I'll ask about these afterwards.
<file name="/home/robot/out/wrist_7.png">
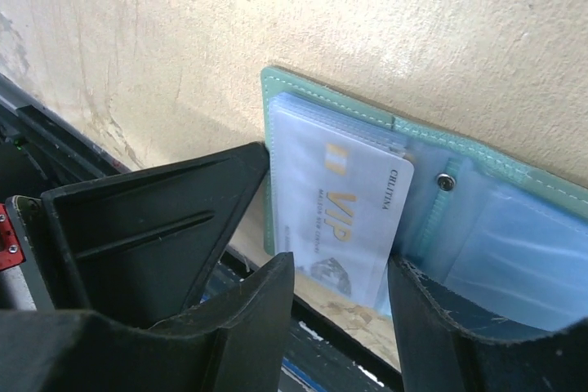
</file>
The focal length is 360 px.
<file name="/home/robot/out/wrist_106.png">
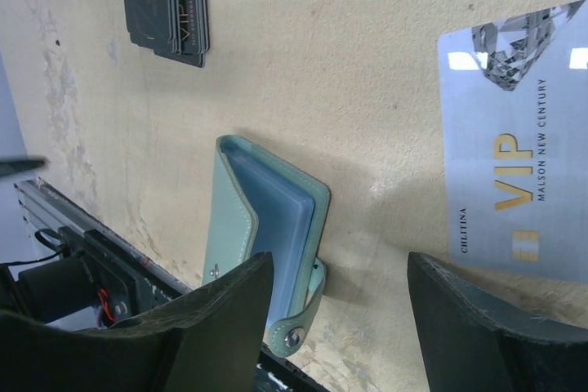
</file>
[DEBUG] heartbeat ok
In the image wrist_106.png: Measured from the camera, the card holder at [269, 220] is 18.3 centimeters away.
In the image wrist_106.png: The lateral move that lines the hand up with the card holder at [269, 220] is 3.6 centimeters left.
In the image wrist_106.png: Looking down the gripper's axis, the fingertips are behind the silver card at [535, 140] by 0.9 centimeters.
